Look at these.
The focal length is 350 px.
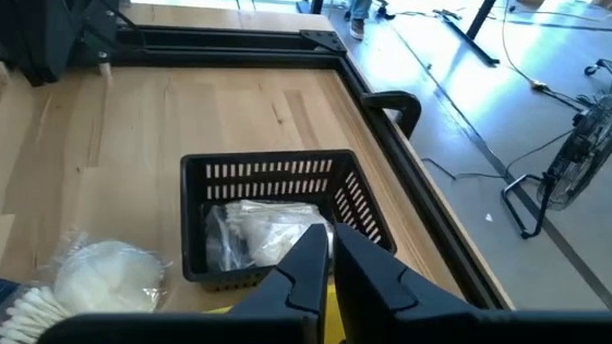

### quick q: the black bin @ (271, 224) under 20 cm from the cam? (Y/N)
N

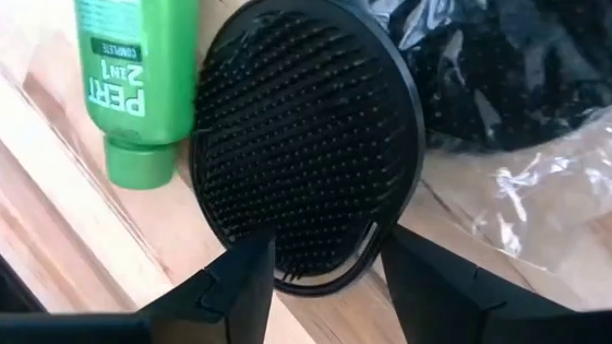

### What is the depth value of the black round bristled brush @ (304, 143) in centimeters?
9.2

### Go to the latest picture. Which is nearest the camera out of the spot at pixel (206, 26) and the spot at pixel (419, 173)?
spot at pixel (419, 173)

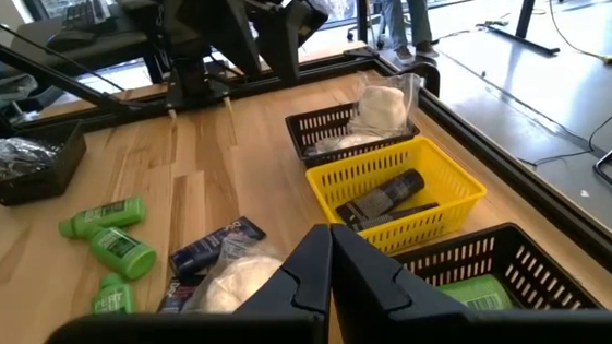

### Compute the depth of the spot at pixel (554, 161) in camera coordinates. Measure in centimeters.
171.5

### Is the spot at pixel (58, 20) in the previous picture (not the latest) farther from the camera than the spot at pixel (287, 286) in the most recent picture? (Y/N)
Y

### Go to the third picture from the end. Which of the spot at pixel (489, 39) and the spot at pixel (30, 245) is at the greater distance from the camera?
spot at pixel (489, 39)

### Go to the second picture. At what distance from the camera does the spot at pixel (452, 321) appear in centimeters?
6.7

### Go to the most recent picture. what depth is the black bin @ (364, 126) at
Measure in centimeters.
48.0

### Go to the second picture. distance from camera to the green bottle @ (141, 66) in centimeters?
9.2

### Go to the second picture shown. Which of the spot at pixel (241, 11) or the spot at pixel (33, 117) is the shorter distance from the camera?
spot at pixel (241, 11)

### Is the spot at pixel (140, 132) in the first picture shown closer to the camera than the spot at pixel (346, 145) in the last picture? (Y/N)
Y

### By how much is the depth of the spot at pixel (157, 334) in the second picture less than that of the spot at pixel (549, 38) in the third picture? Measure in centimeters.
280.4

